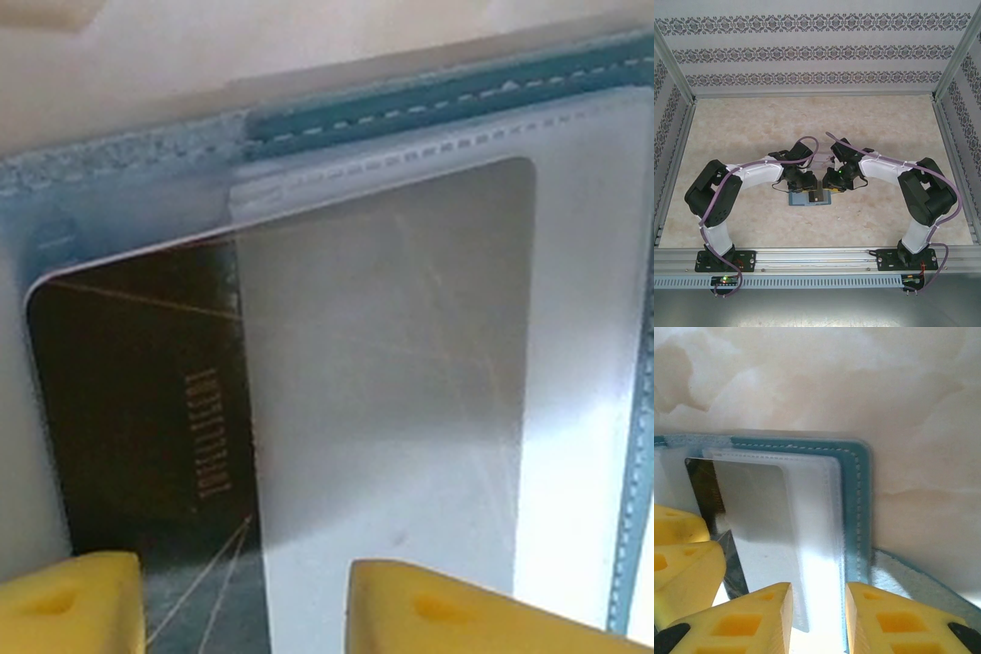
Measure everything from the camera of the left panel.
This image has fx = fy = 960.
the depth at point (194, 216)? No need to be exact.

0.09 metres.

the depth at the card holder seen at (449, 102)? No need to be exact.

0.10 metres.

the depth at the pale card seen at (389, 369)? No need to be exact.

0.11 metres.

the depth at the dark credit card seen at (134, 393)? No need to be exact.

0.09 metres.

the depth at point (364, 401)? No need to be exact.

0.11 metres.

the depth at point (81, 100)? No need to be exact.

0.08 metres.

